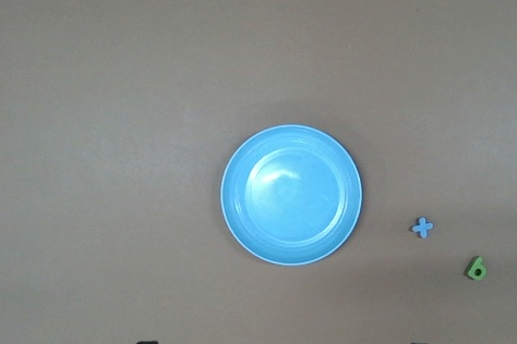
### width of the blue plate?
1) 0.103 metres 2) 0.198 metres
2) 0.198 metres

### What is the direct line distance between the blue cross-shaped letter near (424, 225) and the blue plate near (291, 195)?
1) 0.201 metres 2) 0.427 metres
1) 0.201 metres

